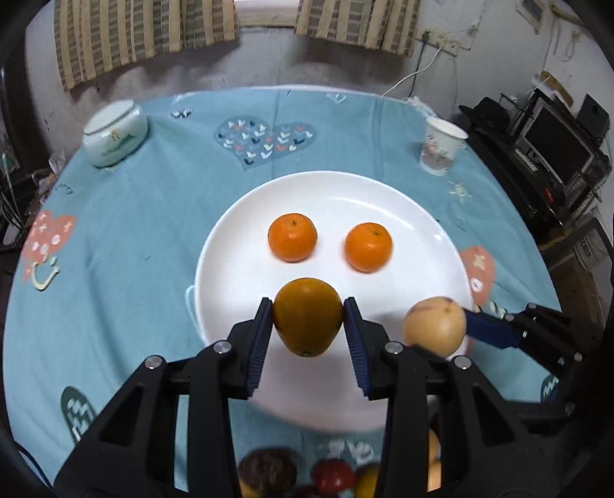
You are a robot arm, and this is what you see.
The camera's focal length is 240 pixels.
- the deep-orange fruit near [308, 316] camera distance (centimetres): 11
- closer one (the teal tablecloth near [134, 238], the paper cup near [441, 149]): teal tablecloth
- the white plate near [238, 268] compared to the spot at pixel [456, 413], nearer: spot at pixel [456, 413]
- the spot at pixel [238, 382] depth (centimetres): 6
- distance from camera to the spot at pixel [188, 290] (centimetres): 20
